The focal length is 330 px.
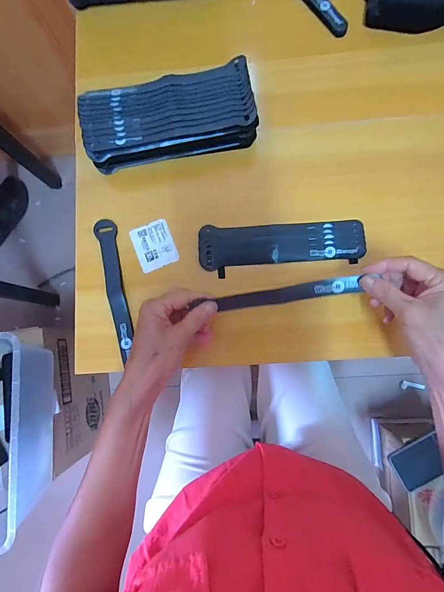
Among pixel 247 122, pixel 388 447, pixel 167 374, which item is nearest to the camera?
pixel 167 374

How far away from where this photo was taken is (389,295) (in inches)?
12.23

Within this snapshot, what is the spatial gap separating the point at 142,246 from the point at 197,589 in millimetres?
331

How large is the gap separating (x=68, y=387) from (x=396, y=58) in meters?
0.803

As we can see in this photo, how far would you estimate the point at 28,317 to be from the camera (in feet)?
3.168

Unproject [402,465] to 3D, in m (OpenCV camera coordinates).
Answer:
(0.368, 0.346, 0.665)

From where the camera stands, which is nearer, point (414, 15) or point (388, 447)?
point (414, 15)

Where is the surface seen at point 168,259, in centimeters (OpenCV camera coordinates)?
(-6.7, -4.6, 40.7)

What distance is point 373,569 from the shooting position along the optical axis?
222 mm

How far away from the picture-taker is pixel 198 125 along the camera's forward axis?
380mm

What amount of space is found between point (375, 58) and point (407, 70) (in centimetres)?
4.8

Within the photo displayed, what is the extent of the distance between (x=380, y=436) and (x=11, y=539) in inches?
29.31

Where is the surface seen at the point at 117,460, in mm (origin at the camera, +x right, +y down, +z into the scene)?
(-93, 147, 291)

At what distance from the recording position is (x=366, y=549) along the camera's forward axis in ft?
0.801

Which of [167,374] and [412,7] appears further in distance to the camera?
[412,7]

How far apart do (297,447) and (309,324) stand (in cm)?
18.1

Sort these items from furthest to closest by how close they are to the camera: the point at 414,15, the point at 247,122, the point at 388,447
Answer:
the point at 388,447 > the point at 414,15 > the point at 247,122

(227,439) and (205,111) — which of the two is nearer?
(205,111)

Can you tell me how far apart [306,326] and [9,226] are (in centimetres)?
93.6

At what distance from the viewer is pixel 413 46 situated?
43.9cm

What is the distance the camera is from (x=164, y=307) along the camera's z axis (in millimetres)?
321

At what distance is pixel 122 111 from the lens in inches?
14.93

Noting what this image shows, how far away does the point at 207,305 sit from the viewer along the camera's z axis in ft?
1.097
